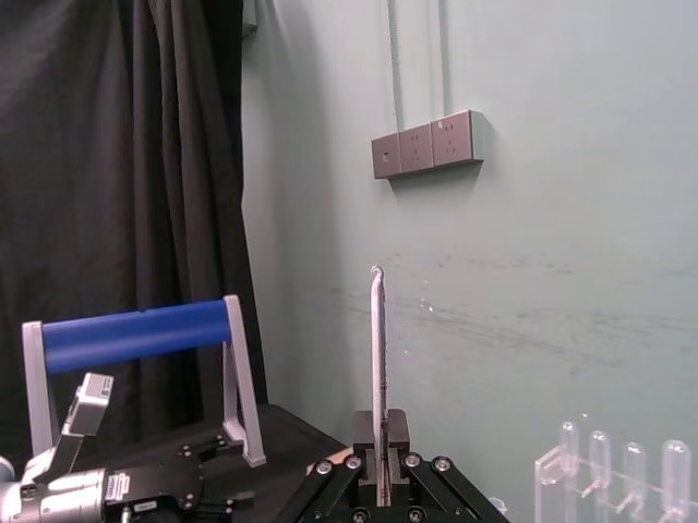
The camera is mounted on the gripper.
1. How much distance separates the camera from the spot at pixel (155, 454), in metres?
Estimated at 0.759m.
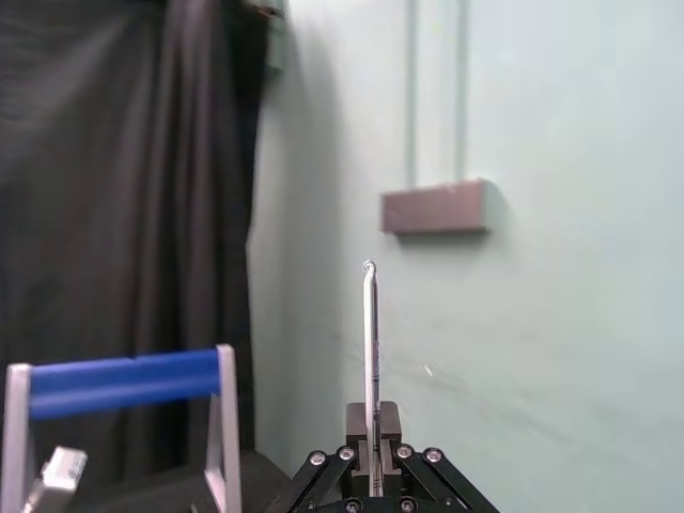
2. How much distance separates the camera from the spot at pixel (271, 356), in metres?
Estimated at 1.470m.
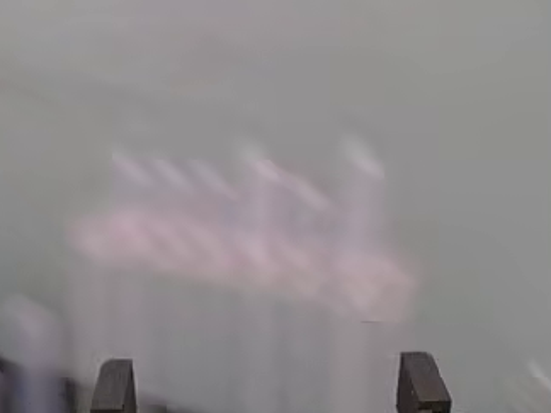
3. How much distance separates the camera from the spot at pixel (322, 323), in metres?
Estimated at 0.662m.
